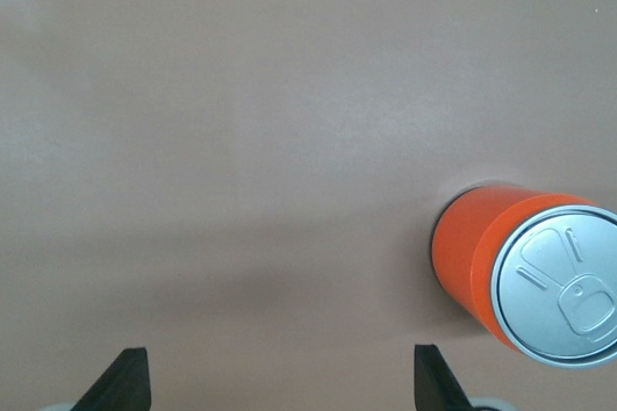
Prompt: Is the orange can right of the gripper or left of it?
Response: Right

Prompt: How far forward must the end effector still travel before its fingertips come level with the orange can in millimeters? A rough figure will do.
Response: 272 mm

